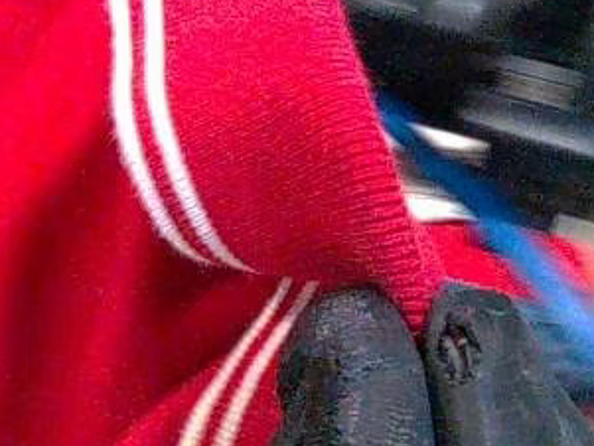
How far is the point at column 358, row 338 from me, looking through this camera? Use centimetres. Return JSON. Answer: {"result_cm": 7.5}
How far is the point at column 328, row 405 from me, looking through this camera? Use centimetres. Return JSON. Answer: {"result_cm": 6.7}
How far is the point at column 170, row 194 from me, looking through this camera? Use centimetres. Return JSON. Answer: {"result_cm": 10.0}
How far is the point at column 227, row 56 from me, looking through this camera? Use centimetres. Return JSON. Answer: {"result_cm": 9.5}
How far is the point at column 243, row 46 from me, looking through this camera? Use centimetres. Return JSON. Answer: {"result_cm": 9.5}
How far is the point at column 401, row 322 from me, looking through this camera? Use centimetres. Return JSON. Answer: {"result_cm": 8.0}
